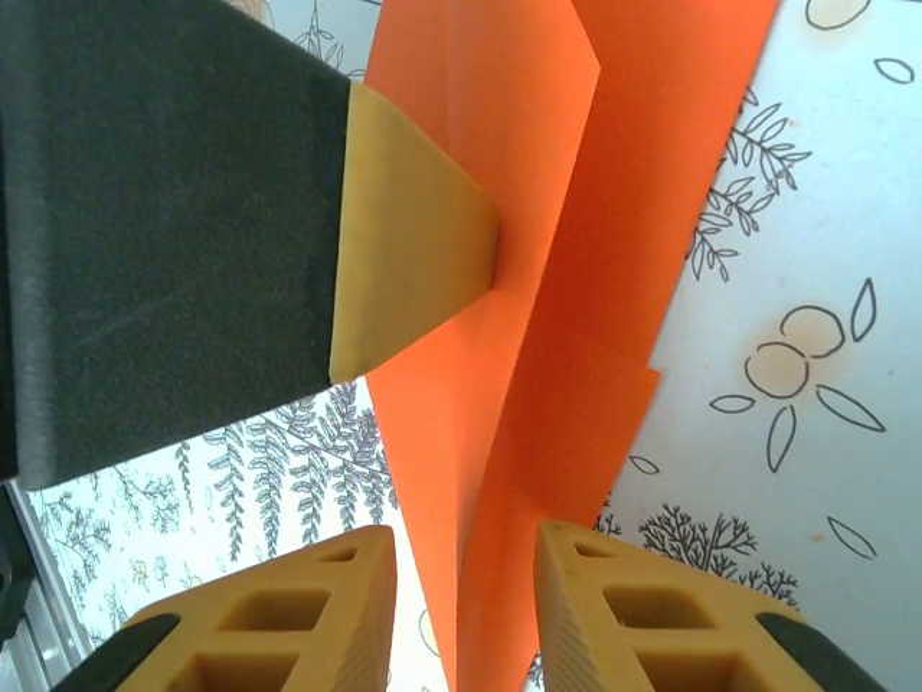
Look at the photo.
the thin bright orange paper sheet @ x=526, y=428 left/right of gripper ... Right.
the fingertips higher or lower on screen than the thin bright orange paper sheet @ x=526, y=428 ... Lower.
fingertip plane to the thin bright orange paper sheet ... 2.8 cm.
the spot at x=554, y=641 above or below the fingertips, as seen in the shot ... Below.
